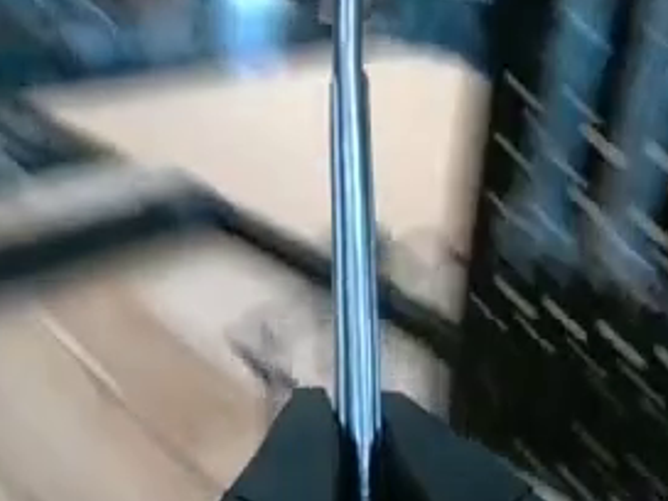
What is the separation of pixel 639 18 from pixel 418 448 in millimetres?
254

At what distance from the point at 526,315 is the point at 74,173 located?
1.656 ft

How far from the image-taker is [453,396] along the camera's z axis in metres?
0.40

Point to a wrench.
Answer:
(352, 141)

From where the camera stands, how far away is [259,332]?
0.52 metres

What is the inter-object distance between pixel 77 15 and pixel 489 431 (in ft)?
8.11

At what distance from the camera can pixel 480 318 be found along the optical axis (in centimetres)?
37.7

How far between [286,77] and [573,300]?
2.752 feet

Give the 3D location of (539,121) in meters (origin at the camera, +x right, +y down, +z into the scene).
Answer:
(0.083, -0.052, 0.332)

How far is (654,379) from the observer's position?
322 millimetres

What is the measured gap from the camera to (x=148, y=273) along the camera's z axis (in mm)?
585

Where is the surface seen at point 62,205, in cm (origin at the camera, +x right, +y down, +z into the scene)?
(-22.5, -3.7, 64.6)

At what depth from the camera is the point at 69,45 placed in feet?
8.31

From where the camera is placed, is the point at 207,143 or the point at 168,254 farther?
the point at 207,143

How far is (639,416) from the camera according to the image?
1.082ft

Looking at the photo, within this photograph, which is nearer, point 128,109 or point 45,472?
point 45,472

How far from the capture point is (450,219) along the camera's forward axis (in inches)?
27.49

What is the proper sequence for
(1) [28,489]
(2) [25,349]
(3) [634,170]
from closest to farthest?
(3) [634,170] < (1) [28,489] < (2) [25,349]
